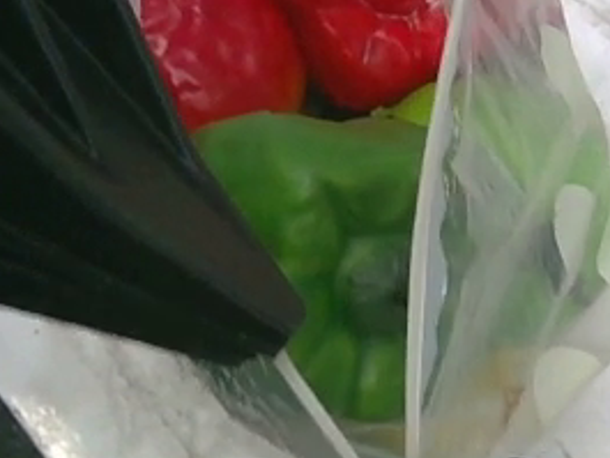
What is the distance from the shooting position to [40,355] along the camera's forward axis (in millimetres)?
364

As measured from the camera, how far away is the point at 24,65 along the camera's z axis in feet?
0.355

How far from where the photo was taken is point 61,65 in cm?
11.2

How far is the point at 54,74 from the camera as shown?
109 mm

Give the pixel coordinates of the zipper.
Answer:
(417, 337)

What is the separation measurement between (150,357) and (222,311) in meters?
0.248

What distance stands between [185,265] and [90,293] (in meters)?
0.011

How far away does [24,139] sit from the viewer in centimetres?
9.5

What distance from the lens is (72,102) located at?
109 millimetres

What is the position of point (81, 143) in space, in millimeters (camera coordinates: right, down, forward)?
(-25, -9, 107)

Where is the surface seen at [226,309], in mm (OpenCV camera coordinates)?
(-10, 11, 120)

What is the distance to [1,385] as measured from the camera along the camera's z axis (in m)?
0.362

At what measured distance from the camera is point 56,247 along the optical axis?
104 mm
